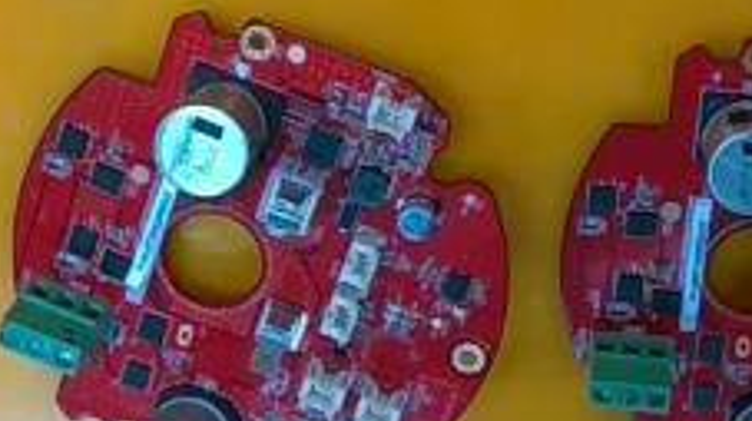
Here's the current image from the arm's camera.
**Is the green terminal block at (48, 326) narrow enough to fit in the gripper, which opens to 3 cm? (yes/no)**
Yes

**Horizontally in the photo, is the path from the red circuit board at (429, 326) to the green terminal block at (48, 326) to the right or to the left?**
Left

